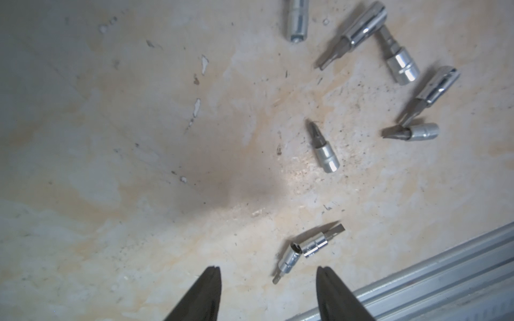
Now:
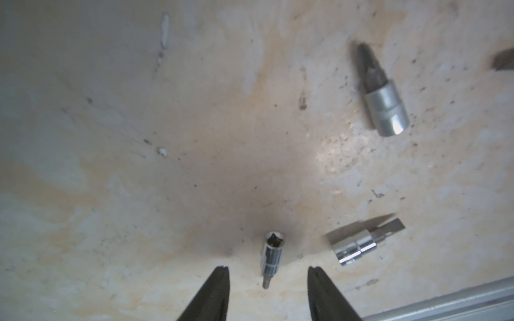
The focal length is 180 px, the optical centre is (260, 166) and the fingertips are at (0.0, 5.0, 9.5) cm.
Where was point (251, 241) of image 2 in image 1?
[242, 244]
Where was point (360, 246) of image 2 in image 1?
[317, 243]
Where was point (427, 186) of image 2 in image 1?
[357, 202]
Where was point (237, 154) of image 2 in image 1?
[236, 181]
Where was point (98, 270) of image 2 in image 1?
[111, 275]
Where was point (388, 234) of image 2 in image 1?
[334, 235]
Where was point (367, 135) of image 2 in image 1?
[318, 171]
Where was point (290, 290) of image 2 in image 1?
[269, 283]
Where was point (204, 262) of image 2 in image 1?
[204, 263]
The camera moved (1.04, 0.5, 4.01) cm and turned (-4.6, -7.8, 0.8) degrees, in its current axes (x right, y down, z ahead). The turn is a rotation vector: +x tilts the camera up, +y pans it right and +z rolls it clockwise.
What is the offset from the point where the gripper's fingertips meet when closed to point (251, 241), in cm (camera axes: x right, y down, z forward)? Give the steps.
Same point in image 1: (242, 244)
Lens distortion: small
Without the rotation = (242, 244) rotated by (4.6, 7.8, -0.8) degrees = (268, 227)
Shift in x = 268 - 251 = 17 px
Pixels from centre = 268 - 260 = 8 px
Depth = (focal length · move right - pixels from centre · move ahead) / shift = (180 · 1.04 - 8 · 4.01) / 17 = (187.2 - 32.08) / 17 = 155.12 / 17 = 9.1 cm
Right of the camera ≈ -0.5 cm
Down from the camera ≈ 3.5 cm
Offset = (right, down, depth) - fingertips = (-0.5, 3.5, 9.1) - (0.0, 5.0, 9.5) = (-0.5, -1.5, -0.4) cm
Between the fingers? maybe
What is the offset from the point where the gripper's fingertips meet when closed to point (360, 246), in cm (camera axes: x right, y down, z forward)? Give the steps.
Same point in image 1: (317, 243)
Lens distortion: small
Without the rotation = (317, 243) rotated by (4.6, 7.8, -0.8) degrees = (344, 229)
Shift in y = 229 - 246 = -17 px
Pixels from centre = 229 - 166 = 63 px
Depth = (focal length · move down - pixels from centre · move ahead) / shift = (180 · 0.5 - 63 · 4.01) / (-17) = (90 - 252.63) / (-17) = -162.63 / (-17) = 9.6 cm
Right of the camera ≈ 5.3 cm
Down from the camera ≈ 4.0 cm
Offset = (right, down, depth) - fingertips = (5.3, 4.0, 9.6) - (0.0, 5.0, 9.5) = (5.3, -1.0, 0.1) cm
Between the fingers? no
